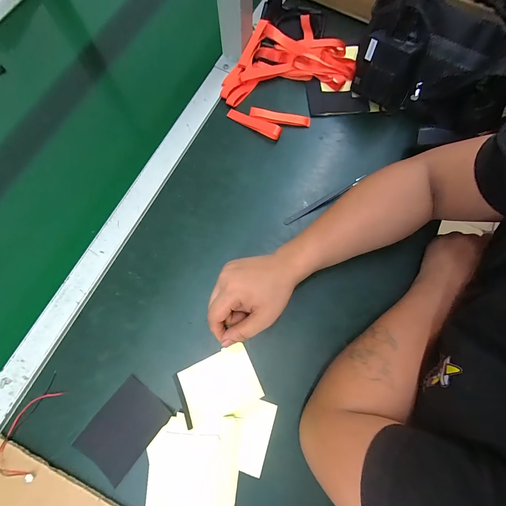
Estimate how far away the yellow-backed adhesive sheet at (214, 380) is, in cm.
33.1
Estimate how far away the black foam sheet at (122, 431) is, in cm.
32.2
